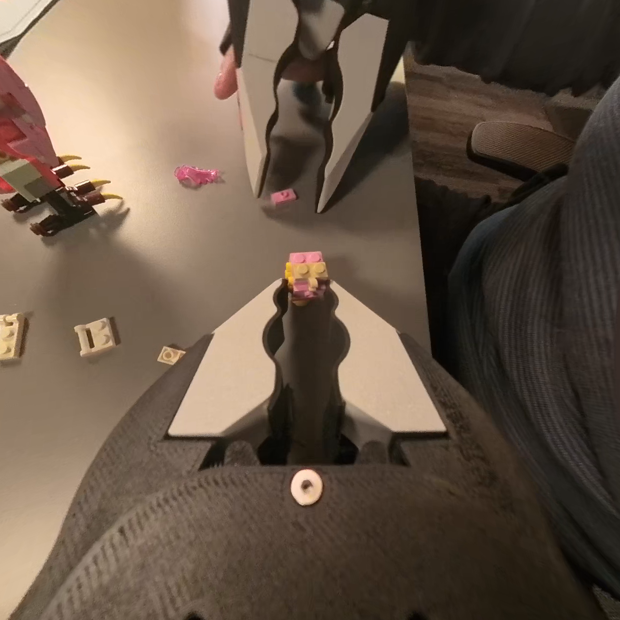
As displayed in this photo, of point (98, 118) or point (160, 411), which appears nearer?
point (160, 411)

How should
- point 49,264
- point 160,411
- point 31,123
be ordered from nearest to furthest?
point 160,411
point 31,123
point 49,264

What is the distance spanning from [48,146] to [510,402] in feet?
0.974

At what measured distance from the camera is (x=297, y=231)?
6.97 inches

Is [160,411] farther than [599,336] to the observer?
No

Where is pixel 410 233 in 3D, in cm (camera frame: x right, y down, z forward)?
(7.3, -5.6, 19.0)

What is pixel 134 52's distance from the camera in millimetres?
210

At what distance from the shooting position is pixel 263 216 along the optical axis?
0.580 feet

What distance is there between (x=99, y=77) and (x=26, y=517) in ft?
0.915

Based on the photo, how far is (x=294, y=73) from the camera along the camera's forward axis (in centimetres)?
18.7

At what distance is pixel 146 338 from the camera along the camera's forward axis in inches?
5.52

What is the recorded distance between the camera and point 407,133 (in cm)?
22.6

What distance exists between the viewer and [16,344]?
0.128 meters

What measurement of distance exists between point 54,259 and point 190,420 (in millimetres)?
151

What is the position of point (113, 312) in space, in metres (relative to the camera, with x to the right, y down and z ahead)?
(-0.108, 0.001, 0.142)

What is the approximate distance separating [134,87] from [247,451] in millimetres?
273

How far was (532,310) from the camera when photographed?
16.6 centimetres

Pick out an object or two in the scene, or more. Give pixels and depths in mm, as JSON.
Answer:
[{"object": "tabletop", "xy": [168, 268], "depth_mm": 155}]
